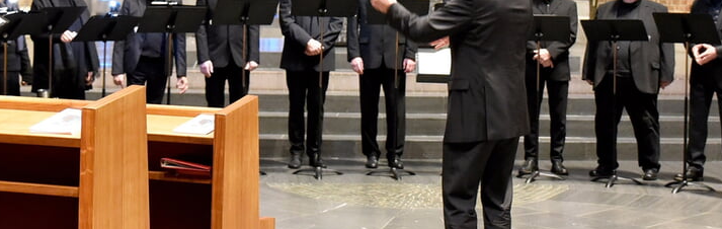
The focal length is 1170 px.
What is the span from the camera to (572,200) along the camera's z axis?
687 centimetres

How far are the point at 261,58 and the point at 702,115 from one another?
428cm

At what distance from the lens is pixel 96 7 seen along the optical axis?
13.8 meters

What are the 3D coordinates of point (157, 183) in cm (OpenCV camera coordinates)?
(-72, 25, 423)

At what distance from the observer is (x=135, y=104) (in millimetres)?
3329

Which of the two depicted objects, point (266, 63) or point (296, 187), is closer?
point (296, 187)

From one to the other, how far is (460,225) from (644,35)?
2.99 m

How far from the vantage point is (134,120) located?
10.9 ft

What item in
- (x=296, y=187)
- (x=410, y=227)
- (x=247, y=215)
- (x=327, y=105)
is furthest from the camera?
(x=327, y=105)

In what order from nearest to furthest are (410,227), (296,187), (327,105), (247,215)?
(247,215) < (410,227) < (296,187) < (327,105)

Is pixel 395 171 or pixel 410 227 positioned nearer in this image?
pixel 410 227

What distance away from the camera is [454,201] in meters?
4.26

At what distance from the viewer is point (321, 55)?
7406 millimetres

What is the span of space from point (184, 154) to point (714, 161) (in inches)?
213

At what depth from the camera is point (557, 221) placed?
6219mm

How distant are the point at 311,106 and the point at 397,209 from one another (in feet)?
4.98

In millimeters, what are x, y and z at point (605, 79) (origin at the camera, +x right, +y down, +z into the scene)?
(1594, -228, 7535)

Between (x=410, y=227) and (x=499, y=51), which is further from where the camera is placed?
(x=410, y=227)

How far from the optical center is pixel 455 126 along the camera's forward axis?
13.8 ft

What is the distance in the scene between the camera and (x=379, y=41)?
24.9 feet

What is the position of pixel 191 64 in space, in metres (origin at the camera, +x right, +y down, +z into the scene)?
(-1.48, -0.44, 10.39)

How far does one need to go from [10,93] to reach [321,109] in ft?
6.48

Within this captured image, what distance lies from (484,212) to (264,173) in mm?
3489
